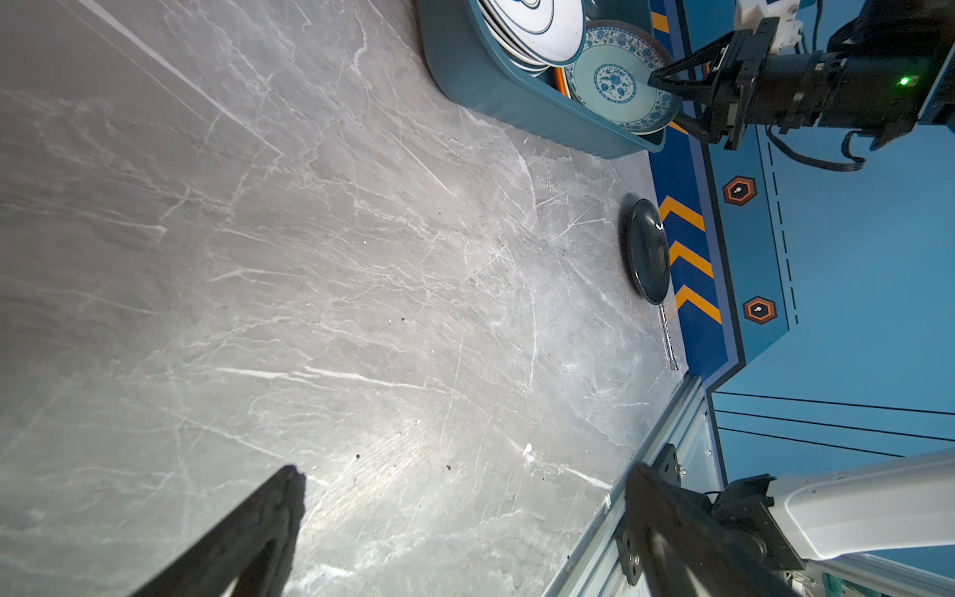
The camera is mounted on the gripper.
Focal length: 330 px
Viewed through the wrist-mounted camera, the dark teal plastic bin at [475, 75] is displaced vertically from the gripper's boresight by 0.11 meters up.
In the photo, the dark teal plastic bin is found to the right of the gripper.
The distance from the fingertips to the white plate at [555, 46] is 0.36 meters.
The dark teal plastic bin sits 0.24 meters from the camera.
